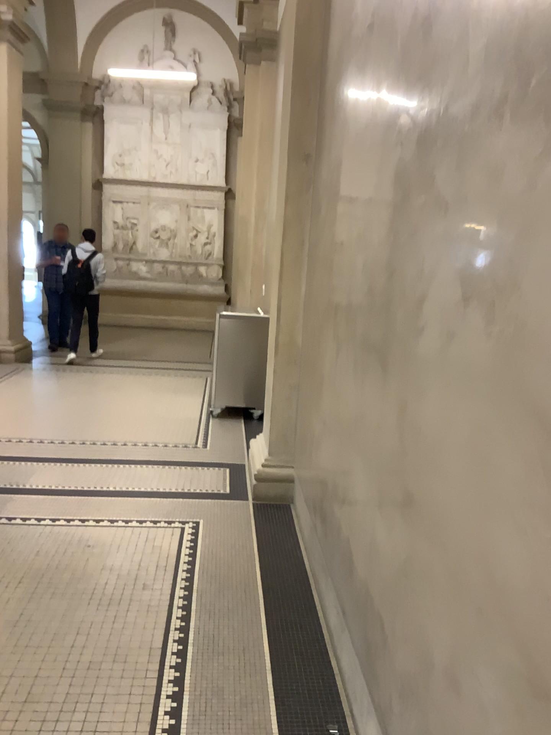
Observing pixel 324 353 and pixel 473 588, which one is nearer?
pixel 473 588

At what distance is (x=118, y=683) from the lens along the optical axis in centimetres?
221

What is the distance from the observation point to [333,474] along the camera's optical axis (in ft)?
8.69

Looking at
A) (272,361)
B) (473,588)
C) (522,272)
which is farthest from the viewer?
(272,361)

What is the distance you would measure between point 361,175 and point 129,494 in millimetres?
2547

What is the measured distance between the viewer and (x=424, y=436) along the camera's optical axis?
153cm

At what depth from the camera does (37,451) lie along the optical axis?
457 cm

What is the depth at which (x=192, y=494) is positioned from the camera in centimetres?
400

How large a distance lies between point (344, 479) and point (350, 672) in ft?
2.23

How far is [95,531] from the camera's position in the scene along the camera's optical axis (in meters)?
3.39

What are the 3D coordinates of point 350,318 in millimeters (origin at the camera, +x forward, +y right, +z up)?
(2500, 298, 189)

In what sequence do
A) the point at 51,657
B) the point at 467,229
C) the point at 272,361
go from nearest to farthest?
the point at 467,229 → the point at 51,657 → the point at 272,361

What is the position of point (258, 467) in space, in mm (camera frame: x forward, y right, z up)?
(4152, -124, -692)

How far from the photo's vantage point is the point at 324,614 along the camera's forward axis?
2635 mm

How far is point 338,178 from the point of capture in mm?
2842

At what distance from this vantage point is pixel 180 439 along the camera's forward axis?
195 inches

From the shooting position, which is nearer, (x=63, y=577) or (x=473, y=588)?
(x=473, y=588)

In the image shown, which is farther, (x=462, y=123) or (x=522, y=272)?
(x=462, y=123)

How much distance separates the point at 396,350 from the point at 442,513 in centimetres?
59

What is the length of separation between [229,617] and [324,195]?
207 cm

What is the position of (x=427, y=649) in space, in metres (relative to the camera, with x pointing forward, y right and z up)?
(1.43, 0.35, -0.66)

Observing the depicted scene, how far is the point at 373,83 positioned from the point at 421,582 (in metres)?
1.72

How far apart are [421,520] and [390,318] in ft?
2.17
